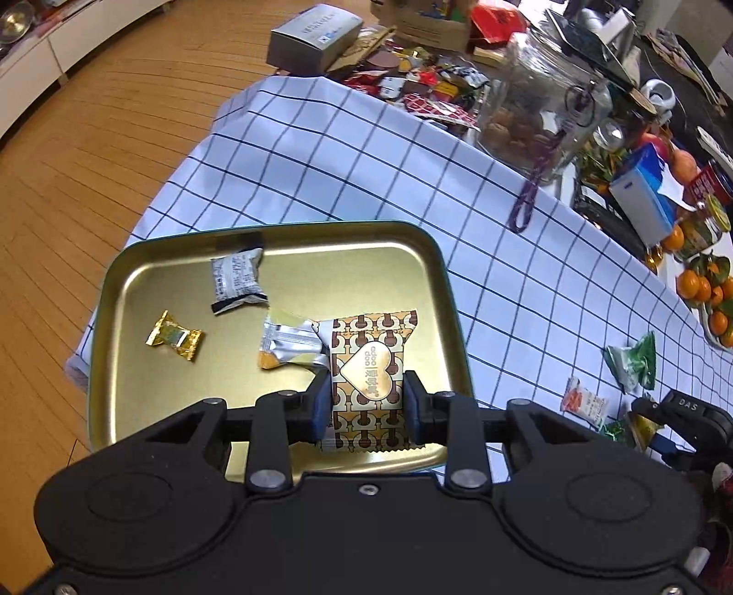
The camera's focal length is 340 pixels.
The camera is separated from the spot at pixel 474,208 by 32.9 cm.
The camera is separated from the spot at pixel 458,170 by 32.2 cm.
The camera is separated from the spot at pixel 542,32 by 23.4 cm.
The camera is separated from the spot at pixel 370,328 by 14.9 cm.
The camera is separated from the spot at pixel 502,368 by 29.4 cm.
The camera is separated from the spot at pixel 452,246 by 32.9 cm.
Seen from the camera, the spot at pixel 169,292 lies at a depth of 27.6 cm.
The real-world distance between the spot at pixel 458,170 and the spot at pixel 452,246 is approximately 7.8 cm.
